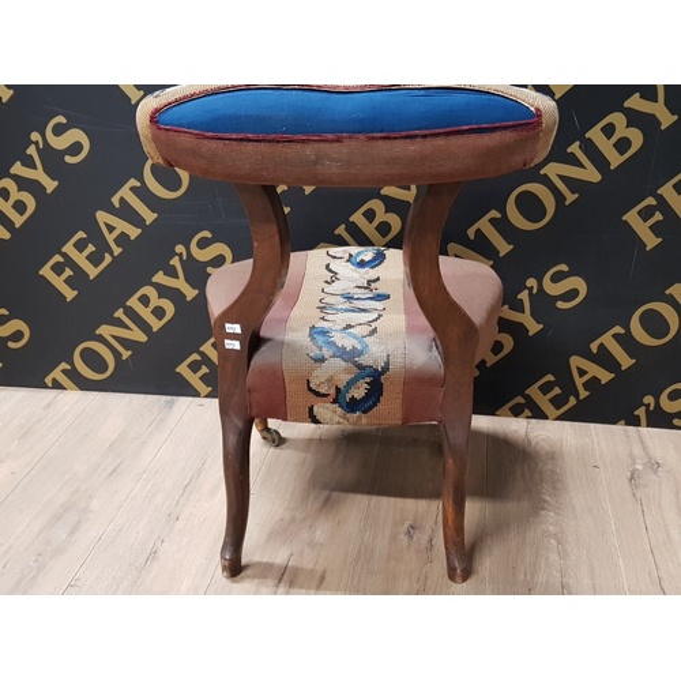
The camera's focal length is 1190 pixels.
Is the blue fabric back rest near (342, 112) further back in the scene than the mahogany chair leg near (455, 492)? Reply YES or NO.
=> NO
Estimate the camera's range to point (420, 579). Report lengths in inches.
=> Point (420, 579) sits about 76.2 inches away.
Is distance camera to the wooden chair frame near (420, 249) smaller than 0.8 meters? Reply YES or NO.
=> NO
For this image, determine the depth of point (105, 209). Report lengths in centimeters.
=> 231.2 centimeters, roughly.
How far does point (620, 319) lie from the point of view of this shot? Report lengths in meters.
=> Depth: 2.238 meters.
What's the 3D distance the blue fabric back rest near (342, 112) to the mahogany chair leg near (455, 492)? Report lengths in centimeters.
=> ~67.6 centimeters
